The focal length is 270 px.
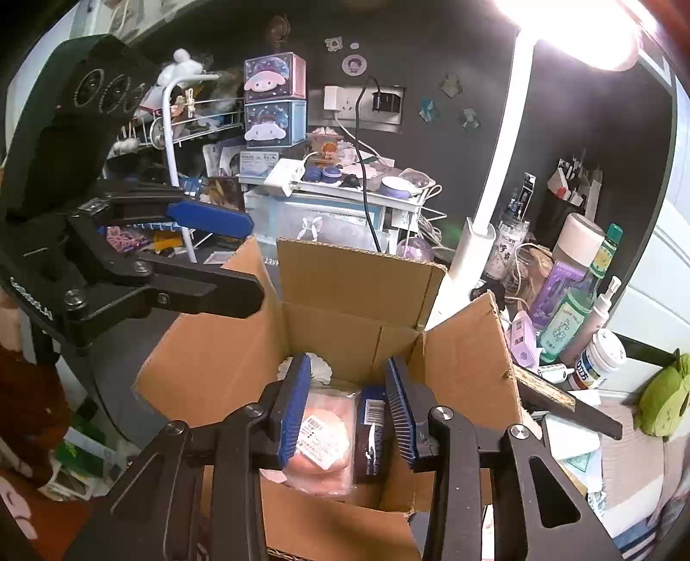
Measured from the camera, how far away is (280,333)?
261mm

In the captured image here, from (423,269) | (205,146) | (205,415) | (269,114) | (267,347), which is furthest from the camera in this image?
(205,146)

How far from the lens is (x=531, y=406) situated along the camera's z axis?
0.866ft

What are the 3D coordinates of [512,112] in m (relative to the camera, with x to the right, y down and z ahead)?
(0.218, -0.234, 0.231)

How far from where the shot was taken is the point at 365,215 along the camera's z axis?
391mm

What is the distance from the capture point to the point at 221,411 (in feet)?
0.545

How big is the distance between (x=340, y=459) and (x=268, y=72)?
530 millimetres

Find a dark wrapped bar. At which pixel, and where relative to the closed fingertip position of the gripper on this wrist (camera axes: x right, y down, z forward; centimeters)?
[371,427], offset (2.6, 9.6, 11.0)

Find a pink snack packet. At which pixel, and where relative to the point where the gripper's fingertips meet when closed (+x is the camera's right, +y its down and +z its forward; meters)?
[319,436], offset (-0.023, 0.088, 0.079)

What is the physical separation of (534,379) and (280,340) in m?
0.312

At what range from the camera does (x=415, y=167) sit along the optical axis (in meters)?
0.479

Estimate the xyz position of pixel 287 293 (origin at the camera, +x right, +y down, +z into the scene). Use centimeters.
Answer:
(-5.1, 0.0, 23.7)

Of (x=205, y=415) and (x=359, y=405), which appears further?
(x=359, y=405)

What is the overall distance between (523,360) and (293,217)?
0.406 meters

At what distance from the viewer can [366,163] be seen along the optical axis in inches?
18.08

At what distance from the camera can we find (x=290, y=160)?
14.96 inches

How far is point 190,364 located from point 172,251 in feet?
1.590

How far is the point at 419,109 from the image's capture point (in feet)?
1.325
